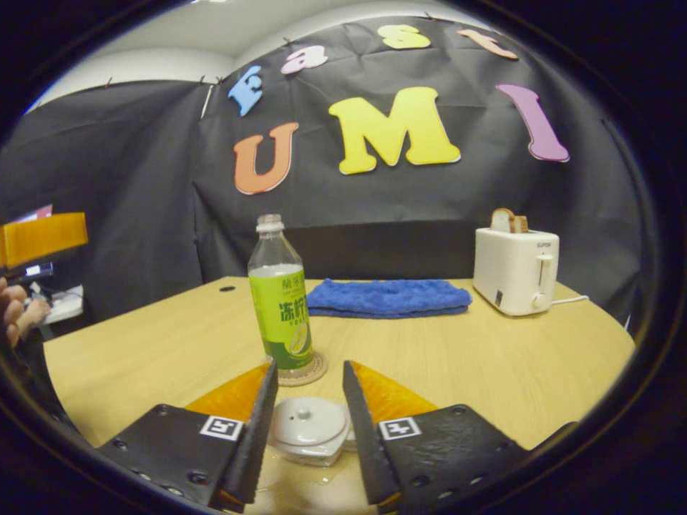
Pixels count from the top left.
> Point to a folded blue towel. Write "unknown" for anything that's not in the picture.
column 386, row 297
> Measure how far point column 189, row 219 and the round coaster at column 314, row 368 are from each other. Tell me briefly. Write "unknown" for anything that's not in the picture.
Approximately 98.3 centimeters.
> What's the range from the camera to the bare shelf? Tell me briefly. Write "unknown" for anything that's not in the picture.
unknown
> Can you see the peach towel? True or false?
False.
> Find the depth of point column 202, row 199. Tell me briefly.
It's 87.3 centimeters away.
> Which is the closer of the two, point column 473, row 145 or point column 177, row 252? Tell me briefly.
Point column 473, row 145 is closer to the camera.
